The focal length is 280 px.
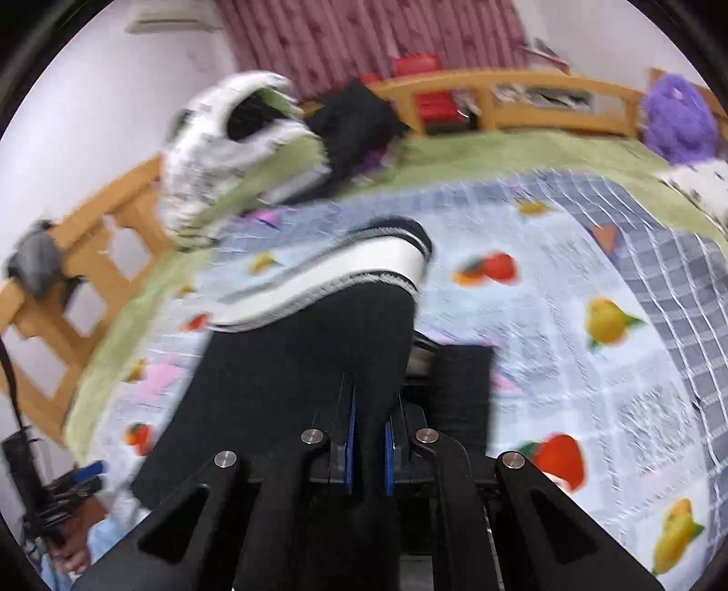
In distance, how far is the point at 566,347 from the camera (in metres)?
0.22

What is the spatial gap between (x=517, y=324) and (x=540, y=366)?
5.5 cm

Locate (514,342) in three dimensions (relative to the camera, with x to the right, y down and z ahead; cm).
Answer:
(14.1, 3.2, 24.7)

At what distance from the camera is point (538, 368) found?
0.22m

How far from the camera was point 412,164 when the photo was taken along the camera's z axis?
0.71 m

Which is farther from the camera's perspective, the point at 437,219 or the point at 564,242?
the point at 437,219

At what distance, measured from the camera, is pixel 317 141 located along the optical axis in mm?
624

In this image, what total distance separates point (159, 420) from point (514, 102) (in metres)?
1.89

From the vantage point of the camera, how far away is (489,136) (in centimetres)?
72.8

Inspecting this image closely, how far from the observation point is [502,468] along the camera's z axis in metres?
0.06

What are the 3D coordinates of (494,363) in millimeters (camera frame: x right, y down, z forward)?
(116, 50, 238)

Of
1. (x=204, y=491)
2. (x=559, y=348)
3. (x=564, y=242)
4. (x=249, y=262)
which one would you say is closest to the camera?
(x=204, y=491)

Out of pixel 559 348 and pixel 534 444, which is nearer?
pixel 534 444

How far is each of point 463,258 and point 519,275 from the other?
8.0 centimetres

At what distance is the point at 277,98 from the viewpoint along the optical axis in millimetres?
569

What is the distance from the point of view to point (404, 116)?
79.8 cm

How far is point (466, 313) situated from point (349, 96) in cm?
73.5

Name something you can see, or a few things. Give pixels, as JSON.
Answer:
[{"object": "pants", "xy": [296, 378]}]
